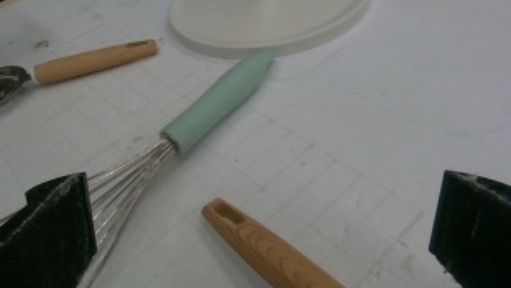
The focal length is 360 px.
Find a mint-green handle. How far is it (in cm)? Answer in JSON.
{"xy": [220, 101], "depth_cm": 25.7}
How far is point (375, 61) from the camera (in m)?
0.283
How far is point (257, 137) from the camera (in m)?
0.254
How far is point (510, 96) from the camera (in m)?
0.234
